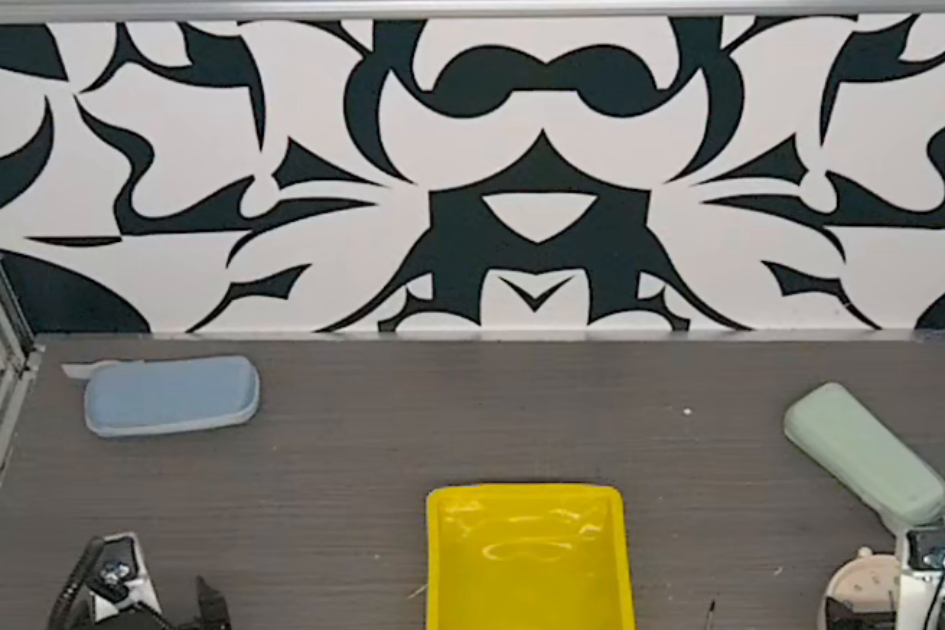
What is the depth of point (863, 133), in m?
1.088
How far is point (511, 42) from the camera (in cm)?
101.9
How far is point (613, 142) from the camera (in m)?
1.100
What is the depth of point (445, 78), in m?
1.041
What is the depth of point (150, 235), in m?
1.180
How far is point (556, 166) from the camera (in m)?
1.115
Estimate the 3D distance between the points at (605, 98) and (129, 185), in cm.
49.5
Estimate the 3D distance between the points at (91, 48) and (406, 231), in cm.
34.9
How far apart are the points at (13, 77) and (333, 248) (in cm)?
34.8
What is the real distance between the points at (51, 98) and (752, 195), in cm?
70.7
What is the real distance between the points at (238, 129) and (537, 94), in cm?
29.6
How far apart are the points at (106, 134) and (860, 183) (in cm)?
76.9
